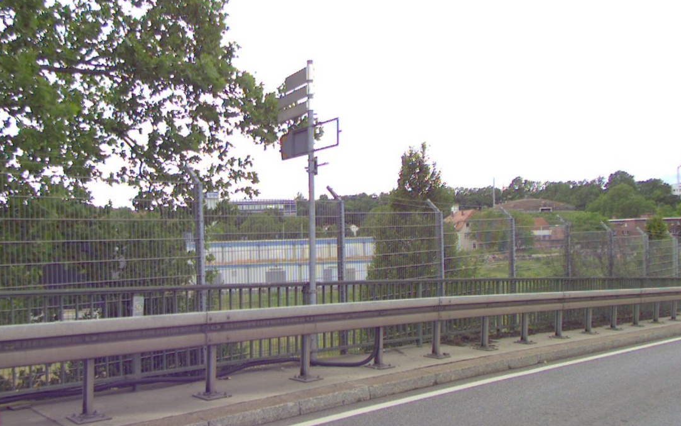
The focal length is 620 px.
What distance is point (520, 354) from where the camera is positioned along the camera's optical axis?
9332 mm

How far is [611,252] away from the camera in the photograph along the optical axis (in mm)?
16271

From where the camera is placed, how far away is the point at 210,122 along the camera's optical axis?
40.0ft

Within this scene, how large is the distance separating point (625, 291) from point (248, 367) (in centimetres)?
1927

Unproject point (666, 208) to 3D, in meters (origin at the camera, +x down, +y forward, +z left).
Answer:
(-0.09, 27.29, -12.54)

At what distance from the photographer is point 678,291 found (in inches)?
653

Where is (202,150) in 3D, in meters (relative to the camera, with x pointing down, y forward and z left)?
(-1.10, 11.06, 2.47)

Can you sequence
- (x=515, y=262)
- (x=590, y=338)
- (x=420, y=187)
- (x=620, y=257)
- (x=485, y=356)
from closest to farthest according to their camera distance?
(x=485, y=356) < (x=590, y=338) < (x=515, y=262) < (x=420, y=187) < (x=620, y=257)

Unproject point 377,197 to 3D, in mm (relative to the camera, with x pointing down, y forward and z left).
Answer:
(-223, 9625, -523)

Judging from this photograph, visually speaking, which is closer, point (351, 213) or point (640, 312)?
point (351, 213)

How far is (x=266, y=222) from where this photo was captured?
764 centimetres

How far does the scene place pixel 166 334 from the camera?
5.27 meters

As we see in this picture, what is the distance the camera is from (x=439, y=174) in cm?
1501

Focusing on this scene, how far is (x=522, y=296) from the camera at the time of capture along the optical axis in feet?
34.5

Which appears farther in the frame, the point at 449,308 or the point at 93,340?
the point at 449,308

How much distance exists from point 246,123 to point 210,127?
977 millimetres

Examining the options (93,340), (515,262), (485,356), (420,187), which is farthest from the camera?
(420,187)

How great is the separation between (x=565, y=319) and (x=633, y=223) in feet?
22.6

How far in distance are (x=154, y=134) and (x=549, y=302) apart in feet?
23.3

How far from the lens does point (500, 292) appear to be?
1169 cm

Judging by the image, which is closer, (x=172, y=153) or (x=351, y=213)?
(x=351, y=213)

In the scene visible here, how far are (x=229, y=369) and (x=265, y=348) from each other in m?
22.7

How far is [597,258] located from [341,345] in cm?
933
